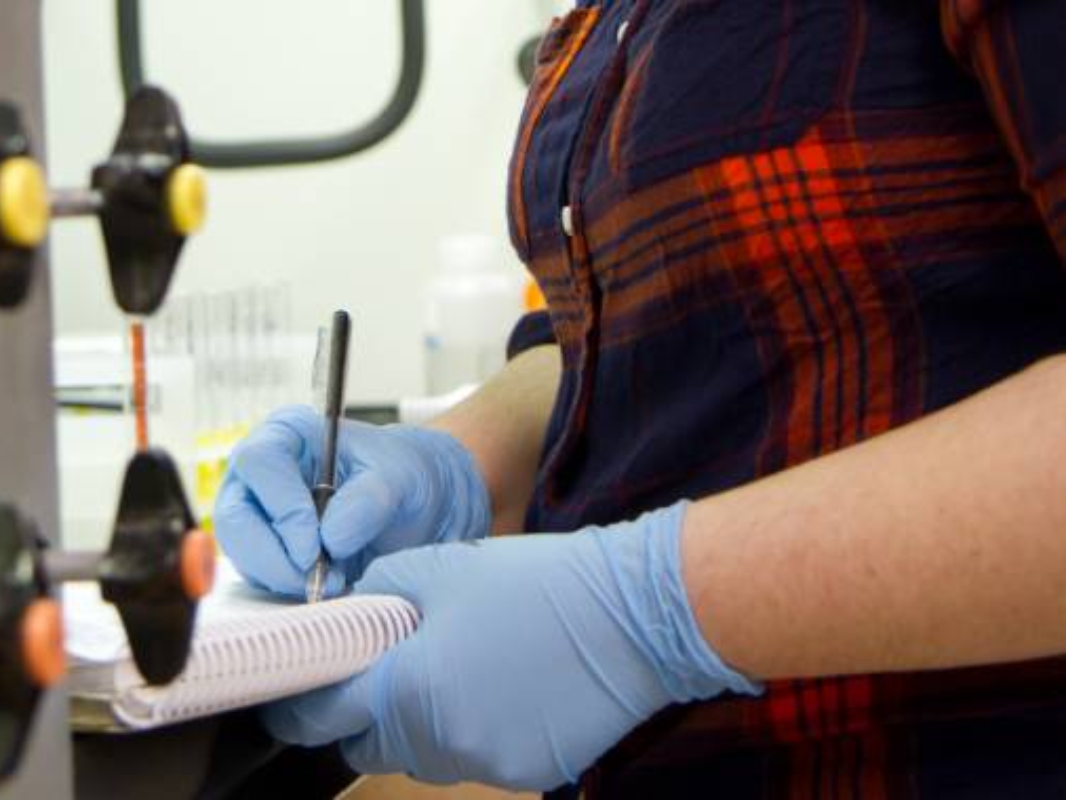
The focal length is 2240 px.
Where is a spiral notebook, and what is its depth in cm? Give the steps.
Pixel: (224, 651)
Opposite edges: (68, 681), (413, 626)
Apparent span = sqrt((413 - 68)**2 + (681 - 626)**2) = 349 px
Real span ~ 18.0 cm
Depth = focal length * real span / apparent span = 2240 * 18.0 / 349 = 115.5 cm
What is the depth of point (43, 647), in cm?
86.2
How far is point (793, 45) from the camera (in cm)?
132.4
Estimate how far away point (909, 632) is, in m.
1.215
